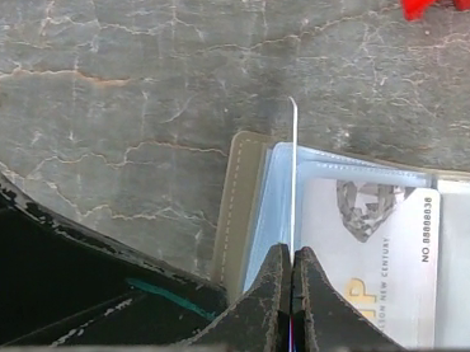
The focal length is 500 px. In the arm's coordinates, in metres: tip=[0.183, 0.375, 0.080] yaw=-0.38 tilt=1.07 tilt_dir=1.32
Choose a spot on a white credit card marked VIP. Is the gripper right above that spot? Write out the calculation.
White credit card marked VIP: pixel (372, 234)
Going straight down, the gripper lands at: (328, 267)
Error right in the picture ≈ 0.021 m
Error up in the picture ≈ 0.013 m
Picture right, in the arm's axes = (cos(yaw), sin(yaw)) = (cos(-0.38), sin(-0.38)) = (0.929, -0.371)
Picture up, in the arm's axes = (-sin(yaw), cos(yaw)) = (0.371, 0.929)
Move = error right · picture right + error up · picture up = 0.021 · (0.929, -0.371) + 0.013 · (0.371, 0.929) = (0.024, 0.004) m
Goal = tip + move = (0.183, 0.375) + (0.024, 0.004) = (0.207, 0.379) m
Distance to move = √(0.024² + 0.004²) = 0.024 m
Lined up (within 0.02 m)? 0.024 ≥ 0.02, so no
